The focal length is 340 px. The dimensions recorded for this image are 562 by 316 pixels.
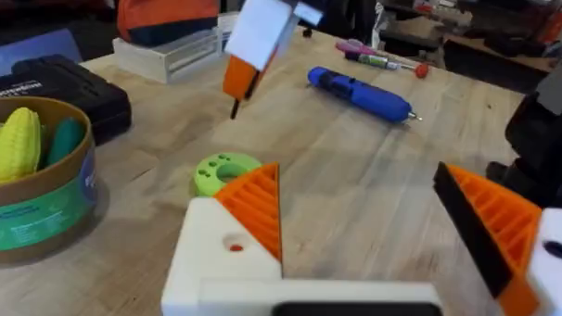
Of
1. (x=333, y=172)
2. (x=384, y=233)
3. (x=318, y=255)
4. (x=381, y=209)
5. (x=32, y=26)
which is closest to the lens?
(x=318, y=255)

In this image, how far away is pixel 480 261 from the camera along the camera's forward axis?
14.2 cm

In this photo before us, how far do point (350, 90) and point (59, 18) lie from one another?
3307 millimetres

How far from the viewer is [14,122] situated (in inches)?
11.31

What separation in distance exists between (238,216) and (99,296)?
0.650 feet

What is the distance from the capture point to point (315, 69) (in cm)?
66.1

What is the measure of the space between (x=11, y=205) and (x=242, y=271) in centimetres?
22.4

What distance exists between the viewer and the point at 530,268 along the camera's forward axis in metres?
0.116

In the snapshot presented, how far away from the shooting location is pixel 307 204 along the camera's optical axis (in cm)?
40.7

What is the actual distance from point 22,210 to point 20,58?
1.402 meters

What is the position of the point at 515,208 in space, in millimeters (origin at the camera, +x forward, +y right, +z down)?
(144, 100, 21)

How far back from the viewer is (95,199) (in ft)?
1.091

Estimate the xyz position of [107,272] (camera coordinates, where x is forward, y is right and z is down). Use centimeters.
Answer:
(30.1, -15.6, 10.3)

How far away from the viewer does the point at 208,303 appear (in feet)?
0.355

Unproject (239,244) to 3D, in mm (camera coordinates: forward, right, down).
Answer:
(143, -18, 37)

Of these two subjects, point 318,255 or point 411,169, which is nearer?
point 318,255

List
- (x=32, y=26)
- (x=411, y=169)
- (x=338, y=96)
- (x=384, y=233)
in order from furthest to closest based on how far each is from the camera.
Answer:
(x=32, y=26)
(x=338, y=96)
(x=411, y=169)
(x=384, y=233)

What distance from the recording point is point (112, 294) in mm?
287

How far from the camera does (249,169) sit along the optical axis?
41.3 centimetres

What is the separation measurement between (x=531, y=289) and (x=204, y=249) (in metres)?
0.117

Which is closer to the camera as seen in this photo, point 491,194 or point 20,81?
point 491,194

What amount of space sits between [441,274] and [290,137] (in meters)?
0.272

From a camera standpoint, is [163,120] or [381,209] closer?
[381,209]
